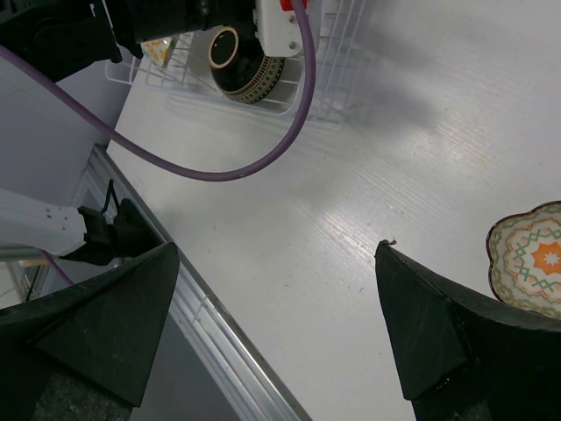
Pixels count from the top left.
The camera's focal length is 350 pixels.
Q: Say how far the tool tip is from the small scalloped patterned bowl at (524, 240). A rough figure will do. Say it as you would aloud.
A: Two hundred seventy-nine millimetres
